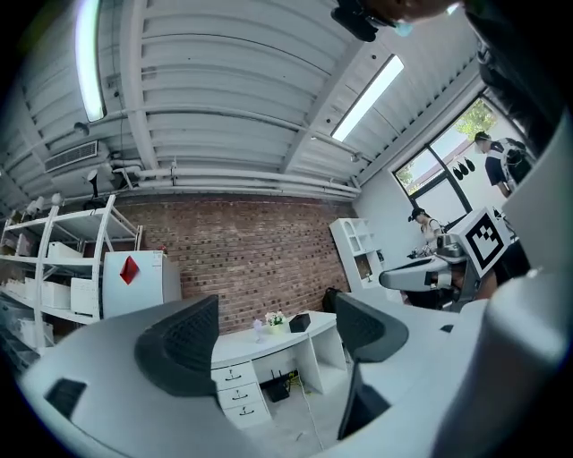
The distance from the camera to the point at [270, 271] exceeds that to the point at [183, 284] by 0.48 meters.
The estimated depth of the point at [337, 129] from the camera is 1.46 meters.
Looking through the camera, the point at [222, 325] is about 1.21 meters away.
